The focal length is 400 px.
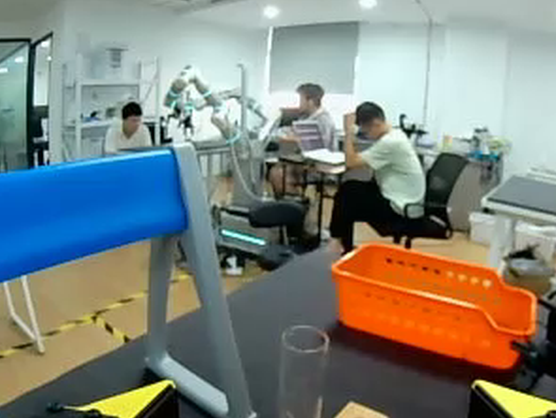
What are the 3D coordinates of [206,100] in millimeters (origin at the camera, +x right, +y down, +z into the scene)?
(-514, -769, 2739)

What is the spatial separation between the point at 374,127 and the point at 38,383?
7.402ft

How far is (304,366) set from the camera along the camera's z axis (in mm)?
159

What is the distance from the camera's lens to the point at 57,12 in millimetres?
4026

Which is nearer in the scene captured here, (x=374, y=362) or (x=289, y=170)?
(x=374, y=362)

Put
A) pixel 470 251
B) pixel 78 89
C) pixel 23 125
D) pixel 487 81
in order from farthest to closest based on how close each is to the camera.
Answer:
1. pixel 23 125
2. pixel 487 81
3. pixel 78 89
4. pixel 470 251

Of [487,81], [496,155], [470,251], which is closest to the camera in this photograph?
[470,251]

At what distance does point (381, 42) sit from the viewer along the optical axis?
5.253 meters

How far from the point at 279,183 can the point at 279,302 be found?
8.847 feet

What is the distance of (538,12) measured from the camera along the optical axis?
11.072ft

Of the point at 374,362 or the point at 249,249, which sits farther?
the point at 249,249

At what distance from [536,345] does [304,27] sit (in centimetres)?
631.5

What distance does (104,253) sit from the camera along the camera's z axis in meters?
2.946

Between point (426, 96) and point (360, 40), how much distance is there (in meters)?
1.311

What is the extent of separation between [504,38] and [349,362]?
517.9cm

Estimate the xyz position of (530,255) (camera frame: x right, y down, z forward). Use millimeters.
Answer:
(1655, 282, 2248)

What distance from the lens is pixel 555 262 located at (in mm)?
2755

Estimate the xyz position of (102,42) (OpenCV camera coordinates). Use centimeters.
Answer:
(-218.6, -206.8, 429.8)

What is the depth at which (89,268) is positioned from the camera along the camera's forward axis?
8.694ft

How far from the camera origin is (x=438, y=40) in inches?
188.94

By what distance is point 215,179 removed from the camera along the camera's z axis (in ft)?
18.593

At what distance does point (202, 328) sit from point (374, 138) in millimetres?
2063

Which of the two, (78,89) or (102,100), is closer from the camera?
(78,89)
